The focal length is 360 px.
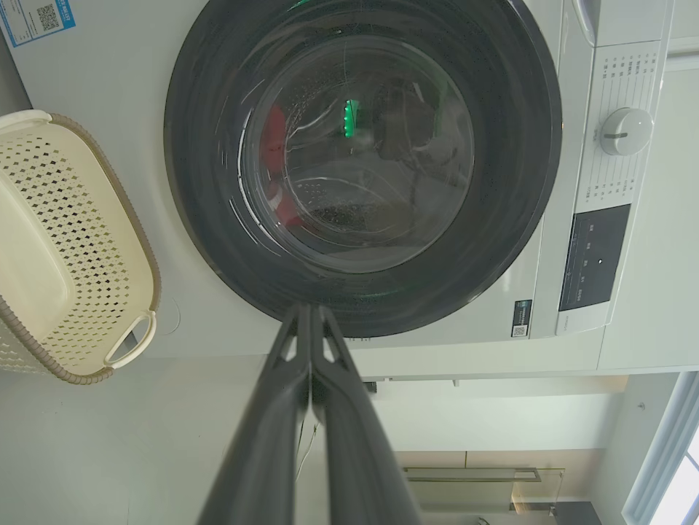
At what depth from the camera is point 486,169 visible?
0.474 m

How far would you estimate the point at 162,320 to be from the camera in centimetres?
56.2

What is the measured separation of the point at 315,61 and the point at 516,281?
41.4 centimetres

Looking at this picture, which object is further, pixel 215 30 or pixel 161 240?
pixel 161 240

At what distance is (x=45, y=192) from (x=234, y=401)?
96.6cm

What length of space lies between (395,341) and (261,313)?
221mm

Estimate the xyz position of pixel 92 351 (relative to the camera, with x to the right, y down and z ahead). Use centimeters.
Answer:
(-34.7, 12.0, 44.0)

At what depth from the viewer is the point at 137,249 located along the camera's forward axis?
0.500 m

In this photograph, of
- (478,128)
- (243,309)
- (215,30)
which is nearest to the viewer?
(215,30)

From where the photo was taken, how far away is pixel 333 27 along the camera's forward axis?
17.00 inches

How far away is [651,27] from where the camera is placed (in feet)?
1.428

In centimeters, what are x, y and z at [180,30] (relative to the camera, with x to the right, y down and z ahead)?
(-20.1, -27.7, 41.2)

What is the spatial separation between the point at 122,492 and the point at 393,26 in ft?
2.823

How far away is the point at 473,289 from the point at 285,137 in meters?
0.341

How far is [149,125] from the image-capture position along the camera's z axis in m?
0.448

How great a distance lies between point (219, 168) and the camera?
1.584ft

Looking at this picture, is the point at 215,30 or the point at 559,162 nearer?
the point at 215,30

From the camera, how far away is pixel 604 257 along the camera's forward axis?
534mm

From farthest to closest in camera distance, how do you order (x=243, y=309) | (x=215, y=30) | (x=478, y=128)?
(x=243, y=309) > (x=478, y=128) > (x=215, y=30)

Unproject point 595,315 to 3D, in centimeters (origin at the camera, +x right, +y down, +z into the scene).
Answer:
(37.5, 8.2, 56.8)

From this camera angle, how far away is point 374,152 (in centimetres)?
52.3

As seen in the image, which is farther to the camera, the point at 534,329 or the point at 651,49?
the point at 534,329

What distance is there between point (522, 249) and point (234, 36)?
1.434ft
